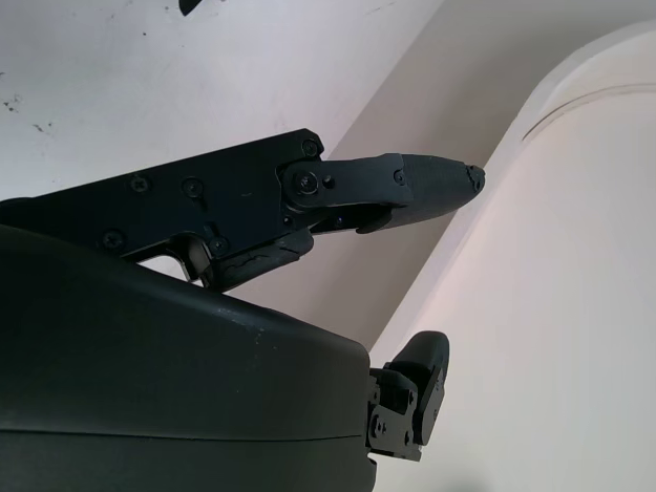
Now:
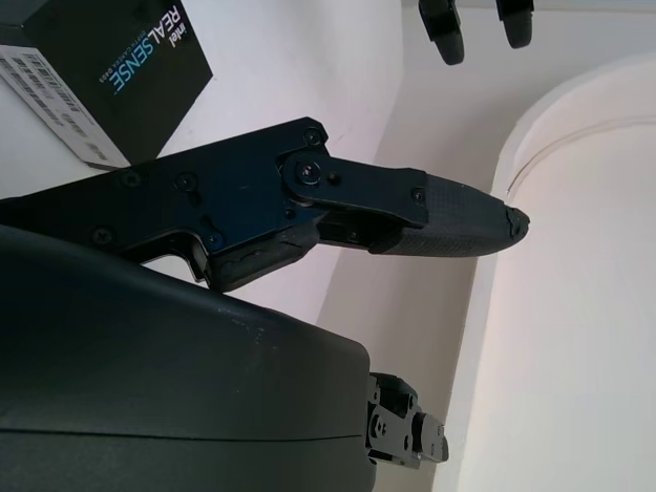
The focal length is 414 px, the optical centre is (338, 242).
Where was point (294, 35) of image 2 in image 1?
out of view
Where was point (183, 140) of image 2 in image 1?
out of view
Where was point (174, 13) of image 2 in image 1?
out of view
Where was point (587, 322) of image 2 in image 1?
[555, 274]
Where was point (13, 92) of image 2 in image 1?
out of view
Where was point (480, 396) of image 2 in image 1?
[433, 309]
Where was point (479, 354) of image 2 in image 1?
[443, 270]
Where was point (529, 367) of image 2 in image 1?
[486, 298]
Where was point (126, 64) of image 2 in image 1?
out of view
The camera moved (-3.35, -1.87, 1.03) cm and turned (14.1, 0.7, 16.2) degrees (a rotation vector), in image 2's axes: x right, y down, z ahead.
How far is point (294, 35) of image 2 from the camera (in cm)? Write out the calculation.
In image 1: out of view, so can't triangulate
Depth ≈ 45.7 cm
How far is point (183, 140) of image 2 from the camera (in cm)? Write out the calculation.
In image 1: out of view, so can't triangulate
Depth ≈ 32.5 cm
